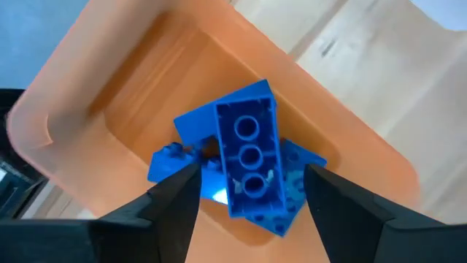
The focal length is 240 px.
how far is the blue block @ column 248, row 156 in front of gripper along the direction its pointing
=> The along-axis distance from the fingertips to the blue block @ column 248, row 156 works out to 2.1 centimeters.
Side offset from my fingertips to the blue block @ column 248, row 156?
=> The lateral shift required before the jaws line up with the blue block @ column 248, row 156 is 0.3 centimeters to the left.
